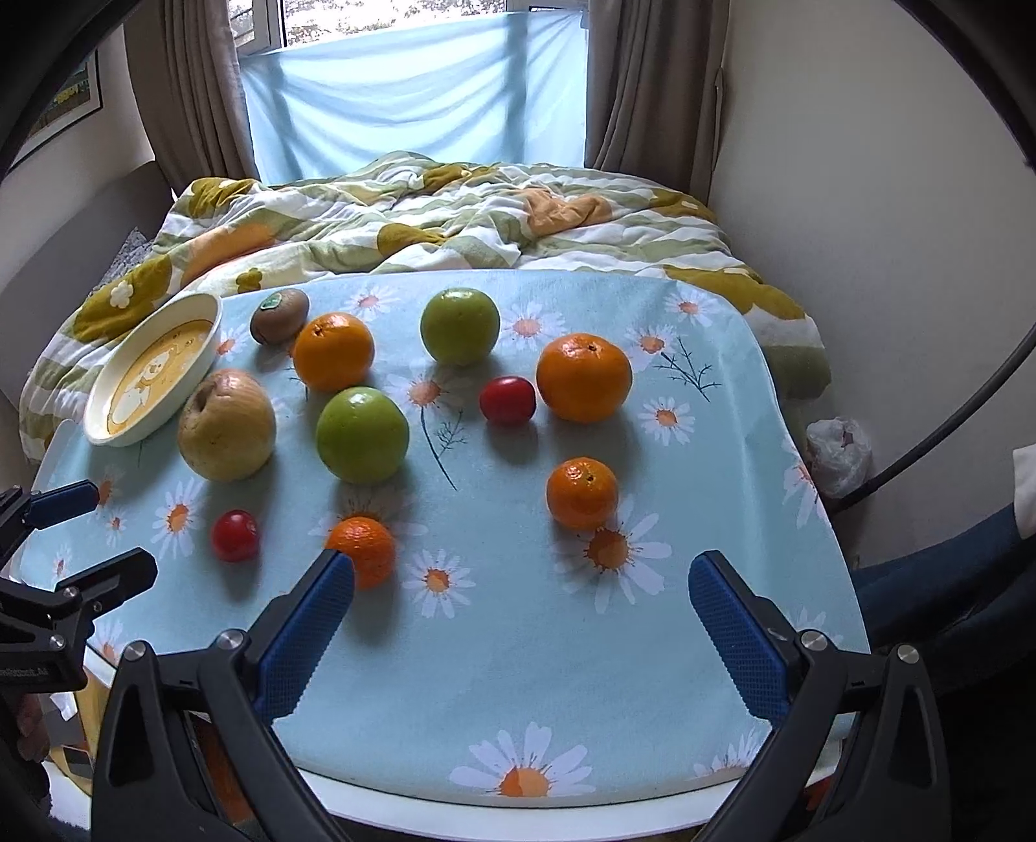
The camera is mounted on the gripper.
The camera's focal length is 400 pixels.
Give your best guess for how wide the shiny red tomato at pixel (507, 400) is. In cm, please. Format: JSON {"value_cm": 3.4}
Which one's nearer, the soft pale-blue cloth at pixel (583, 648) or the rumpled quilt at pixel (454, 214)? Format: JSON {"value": "soft pale-blue cloth"}
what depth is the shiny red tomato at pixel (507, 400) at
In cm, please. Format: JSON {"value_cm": 23.1}
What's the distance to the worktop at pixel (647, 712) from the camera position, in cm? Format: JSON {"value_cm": 15.0}
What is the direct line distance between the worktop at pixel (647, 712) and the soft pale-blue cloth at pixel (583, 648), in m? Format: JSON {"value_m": 0.047}
